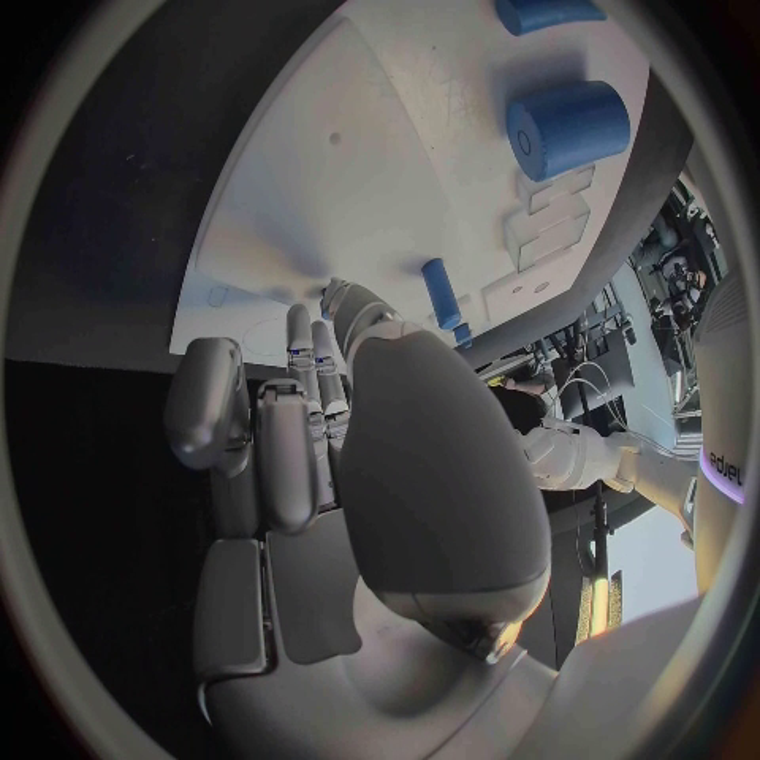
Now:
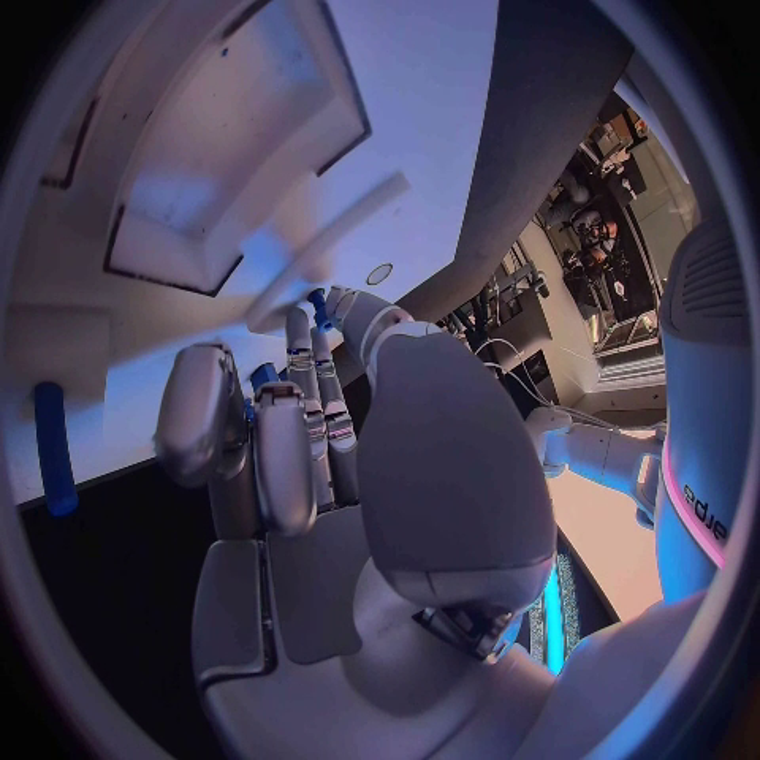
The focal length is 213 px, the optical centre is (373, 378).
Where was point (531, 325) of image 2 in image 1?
[615, 368]
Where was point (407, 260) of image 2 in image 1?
[551, 283]
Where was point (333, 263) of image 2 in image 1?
[532, 276]
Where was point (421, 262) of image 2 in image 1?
[556, 286]
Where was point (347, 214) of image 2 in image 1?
[547, 256]
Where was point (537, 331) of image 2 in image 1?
[621, 376]
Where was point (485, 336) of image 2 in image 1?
[574, 364]
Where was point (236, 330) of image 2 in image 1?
[479, 293]
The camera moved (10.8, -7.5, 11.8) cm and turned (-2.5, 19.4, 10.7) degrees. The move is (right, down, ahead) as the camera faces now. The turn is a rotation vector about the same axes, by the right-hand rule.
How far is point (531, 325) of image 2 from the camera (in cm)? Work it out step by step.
Match in image 1: (615, 368)
Lens distortion: too large to triangulate
Depth by eye ≈ 116.6 cm
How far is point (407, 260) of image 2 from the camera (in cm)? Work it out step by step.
Match in image 1: (551, 283)
Lens distortion: too large to triangulate
Depth by eye ≈ 16.7 cm
